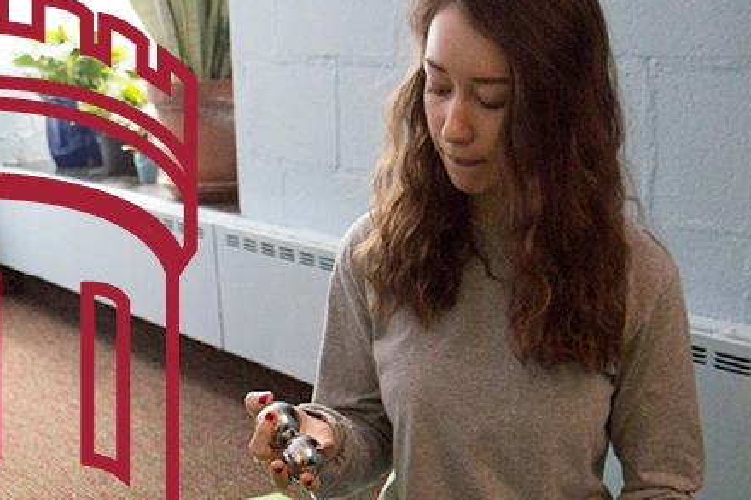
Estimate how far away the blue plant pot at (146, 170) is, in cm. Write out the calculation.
Endpoints: (139, 151), (147, 184)
Physical size ≈ 8.4 cm
Apparent size = √((147 − 139)² + (184 − 151)²) = 34 px
Focal length ≈ 1380 px
Distance from the camera = focal length × physical size ÷ apparent size = 1380 × 8.4 ÷ 34 = 340.9 cm
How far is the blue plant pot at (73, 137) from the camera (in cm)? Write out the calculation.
Endpoints: (61, 98), (76, 171)
Physical size ≈ 20.3 cm
Apparent size = √((76 − 61)² + (171 − 98)²) = 75 px
Distance from the camera = focal length × physical size ÷ apparent size = 1380 × 20.3 ÷ 75 = 373.5 cm
